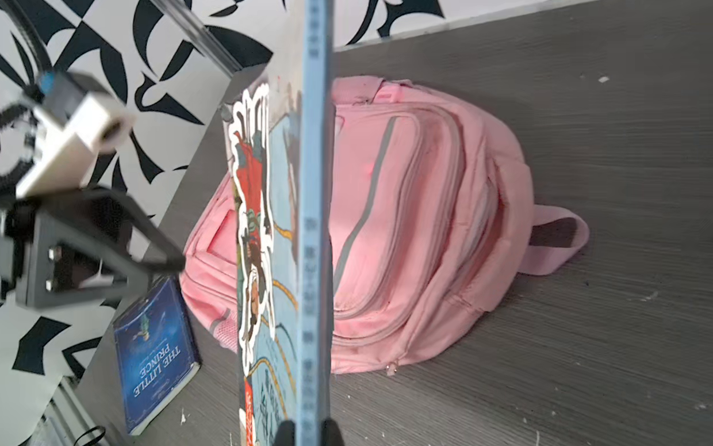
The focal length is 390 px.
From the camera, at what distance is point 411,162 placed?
0.396 metres

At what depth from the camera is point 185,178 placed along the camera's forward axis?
79.1 cm

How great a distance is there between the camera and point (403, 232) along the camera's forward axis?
38.1 cm

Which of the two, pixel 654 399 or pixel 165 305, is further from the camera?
pixel 165 305

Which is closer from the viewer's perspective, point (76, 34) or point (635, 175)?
point (635, 175)

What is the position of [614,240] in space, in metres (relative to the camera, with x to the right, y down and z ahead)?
(0.213, 0.013, 0.356)

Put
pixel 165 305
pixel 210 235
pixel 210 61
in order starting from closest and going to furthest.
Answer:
pixel 210 235
pixel 165 305
pixel 210 61

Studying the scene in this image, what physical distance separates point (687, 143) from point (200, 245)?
0.537 m

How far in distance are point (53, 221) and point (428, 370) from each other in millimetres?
331

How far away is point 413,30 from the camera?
2.093 ft

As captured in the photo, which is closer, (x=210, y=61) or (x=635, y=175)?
(x=635, y=175)

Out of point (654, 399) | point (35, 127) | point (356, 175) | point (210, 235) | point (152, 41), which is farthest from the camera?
point (152, 41)

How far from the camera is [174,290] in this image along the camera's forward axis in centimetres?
62.3

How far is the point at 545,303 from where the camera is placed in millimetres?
360

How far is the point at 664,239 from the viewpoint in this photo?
34.0 centimetres

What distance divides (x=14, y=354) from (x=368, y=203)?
72.1 cm

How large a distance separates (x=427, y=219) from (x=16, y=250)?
1.055 ft

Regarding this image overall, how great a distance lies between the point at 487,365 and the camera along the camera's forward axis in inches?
14.18

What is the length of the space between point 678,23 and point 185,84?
32.46 inches

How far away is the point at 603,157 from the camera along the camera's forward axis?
390 millimetres

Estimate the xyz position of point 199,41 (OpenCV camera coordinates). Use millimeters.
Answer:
(-362, -387, 838)

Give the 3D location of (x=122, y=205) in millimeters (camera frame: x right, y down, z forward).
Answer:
(-186, -13, 285)

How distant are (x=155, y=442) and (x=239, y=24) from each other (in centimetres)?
72.5
